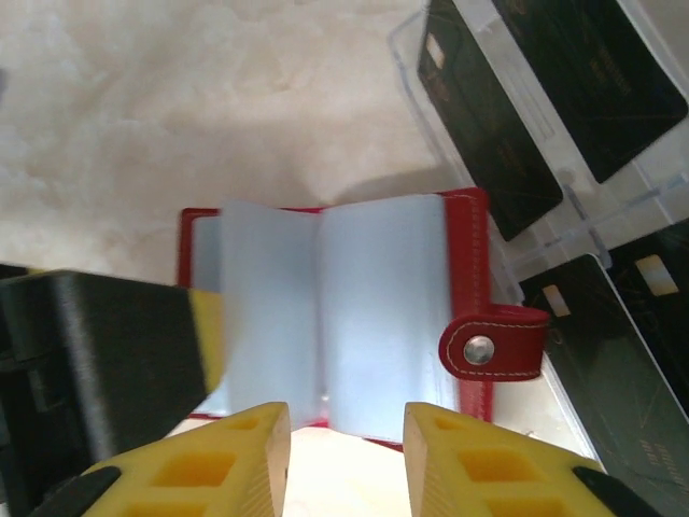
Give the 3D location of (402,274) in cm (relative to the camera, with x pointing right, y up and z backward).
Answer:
(2.0, -0.4, -14.8)

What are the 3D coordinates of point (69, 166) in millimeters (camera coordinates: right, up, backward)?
(-183, 64, -279)

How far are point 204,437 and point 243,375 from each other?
0.077 metres

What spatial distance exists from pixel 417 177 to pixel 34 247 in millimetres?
268

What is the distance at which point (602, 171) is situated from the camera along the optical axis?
0.435 ft

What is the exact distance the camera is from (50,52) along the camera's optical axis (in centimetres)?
29.1

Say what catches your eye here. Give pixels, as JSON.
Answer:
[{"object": "clear tray", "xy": [581, 215]}]

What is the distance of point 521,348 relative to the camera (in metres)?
0.123

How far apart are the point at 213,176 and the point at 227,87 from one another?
49 mm

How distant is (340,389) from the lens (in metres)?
0.160

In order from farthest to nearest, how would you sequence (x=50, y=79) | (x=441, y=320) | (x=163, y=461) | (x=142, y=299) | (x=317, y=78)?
(x=50, y=79) > (x=317, y=78) > (x=441, y=320) > (x=142, y=299) > (x=163, y=461)

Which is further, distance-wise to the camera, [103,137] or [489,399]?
[103,137]

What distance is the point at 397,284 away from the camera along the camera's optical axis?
14.9 centimetres

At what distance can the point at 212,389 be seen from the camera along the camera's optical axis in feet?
0.454

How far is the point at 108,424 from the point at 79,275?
0.041m

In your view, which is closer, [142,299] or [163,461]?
[163,461]

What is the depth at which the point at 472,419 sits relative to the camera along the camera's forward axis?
8.0 cm

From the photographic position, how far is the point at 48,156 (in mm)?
288
